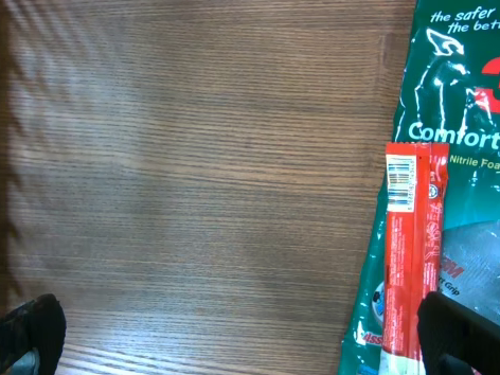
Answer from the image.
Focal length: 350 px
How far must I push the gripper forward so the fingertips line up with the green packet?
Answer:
About 116 millimetres along the axis.
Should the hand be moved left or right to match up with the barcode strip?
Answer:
My answer: right.
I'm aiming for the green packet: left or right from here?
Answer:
Right, no doubt.
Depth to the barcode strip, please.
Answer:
Somewhere near 193 millimetres.
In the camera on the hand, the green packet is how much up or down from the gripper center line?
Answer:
Jog 40 millimetres up.
